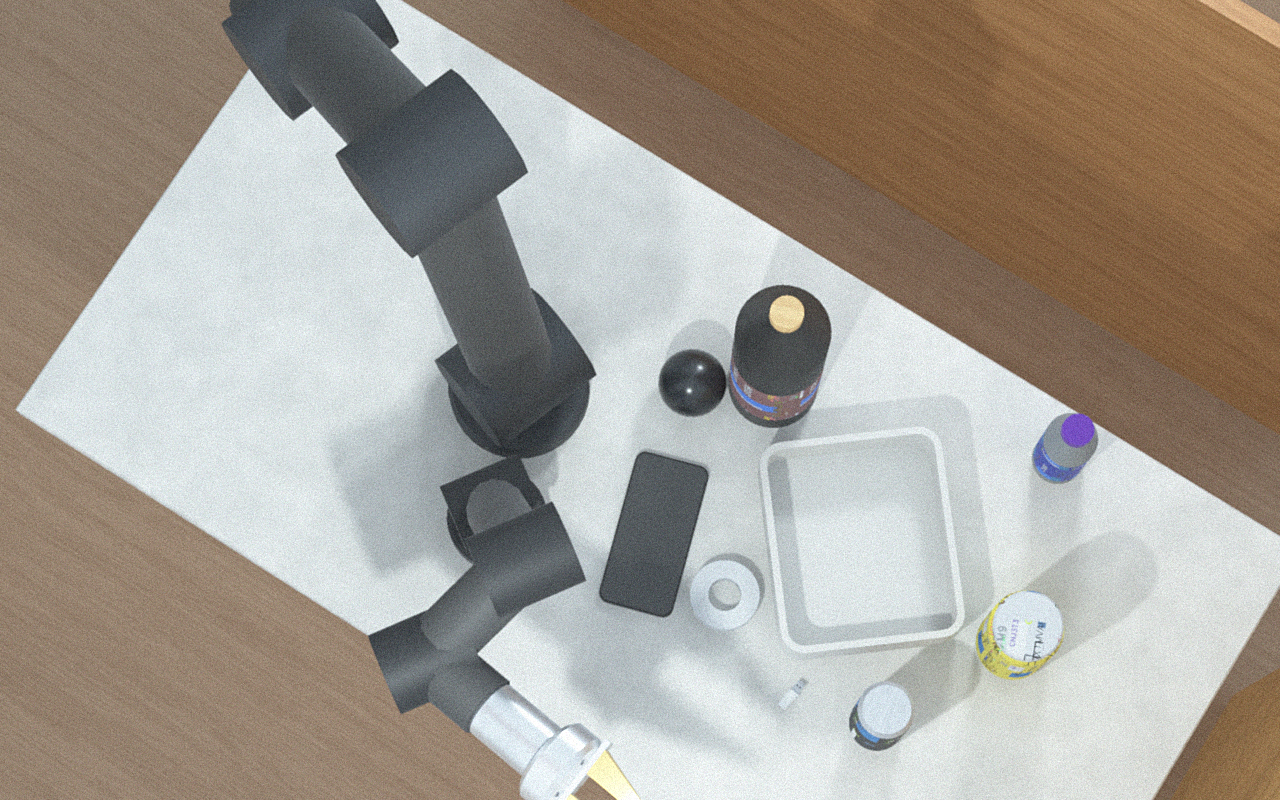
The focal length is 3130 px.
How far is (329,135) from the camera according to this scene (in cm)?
311.8

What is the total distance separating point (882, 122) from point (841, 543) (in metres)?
0.861

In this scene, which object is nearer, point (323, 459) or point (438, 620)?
point (438, 620)

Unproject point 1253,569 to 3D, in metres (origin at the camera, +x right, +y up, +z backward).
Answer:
(0.594, -0.164, -3.029)

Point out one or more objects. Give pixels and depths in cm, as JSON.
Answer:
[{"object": "can", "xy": [881, 716], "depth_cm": 286.8}, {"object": "bottle", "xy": [1065, 448], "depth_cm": 292.4}]

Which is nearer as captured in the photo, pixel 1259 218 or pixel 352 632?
pixel 1259 218

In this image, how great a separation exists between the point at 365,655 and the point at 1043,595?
1250 mm

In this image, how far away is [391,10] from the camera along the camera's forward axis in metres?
3.144

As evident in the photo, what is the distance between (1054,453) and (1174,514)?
175 millimetres

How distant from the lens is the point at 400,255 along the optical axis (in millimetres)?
3093

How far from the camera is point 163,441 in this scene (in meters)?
3.056

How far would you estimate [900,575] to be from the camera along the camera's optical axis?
3026 millimetres

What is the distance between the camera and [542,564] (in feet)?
8.525

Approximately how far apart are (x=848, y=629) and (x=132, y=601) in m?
1.228

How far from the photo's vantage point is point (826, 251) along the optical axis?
13.131 feet

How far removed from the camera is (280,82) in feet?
8.719

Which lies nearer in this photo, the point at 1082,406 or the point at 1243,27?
the point at 1243,27

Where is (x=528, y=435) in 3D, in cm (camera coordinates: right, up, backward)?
(-10.8, -3.4, -302.1)
